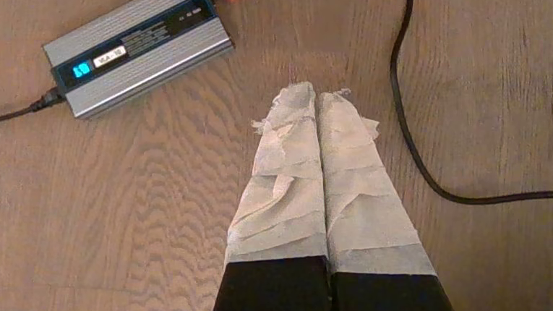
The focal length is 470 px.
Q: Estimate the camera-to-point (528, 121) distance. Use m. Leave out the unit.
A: 0.595
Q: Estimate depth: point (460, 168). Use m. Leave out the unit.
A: 0.596
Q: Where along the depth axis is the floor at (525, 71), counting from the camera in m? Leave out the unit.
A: 0.594
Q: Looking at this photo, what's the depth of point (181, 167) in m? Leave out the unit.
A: 0.600
